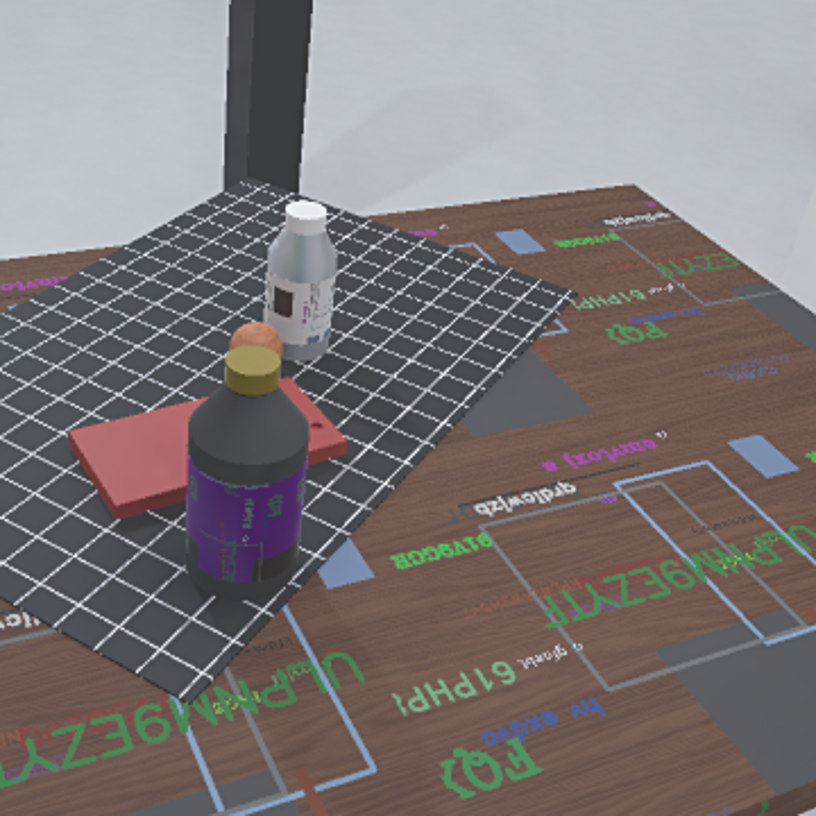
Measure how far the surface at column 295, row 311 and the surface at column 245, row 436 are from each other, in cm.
26.4

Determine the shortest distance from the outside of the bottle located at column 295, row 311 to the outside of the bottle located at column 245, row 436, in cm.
19.5

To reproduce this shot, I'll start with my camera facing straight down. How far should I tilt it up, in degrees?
55

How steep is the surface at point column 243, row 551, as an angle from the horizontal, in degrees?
90

